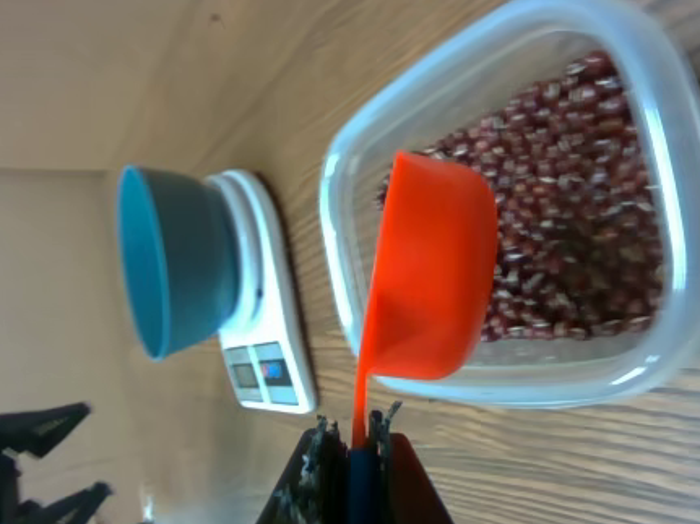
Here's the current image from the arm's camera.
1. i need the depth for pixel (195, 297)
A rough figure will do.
~41 centimeters
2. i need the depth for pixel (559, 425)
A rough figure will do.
~23 centimeters
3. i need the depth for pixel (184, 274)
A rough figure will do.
~39 centimeters
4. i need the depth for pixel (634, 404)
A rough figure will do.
~20 centimeters
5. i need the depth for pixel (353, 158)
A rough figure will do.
~23 centimeters
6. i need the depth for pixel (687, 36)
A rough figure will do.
~17 centimeters
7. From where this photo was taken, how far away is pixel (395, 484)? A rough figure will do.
~7 centimeters
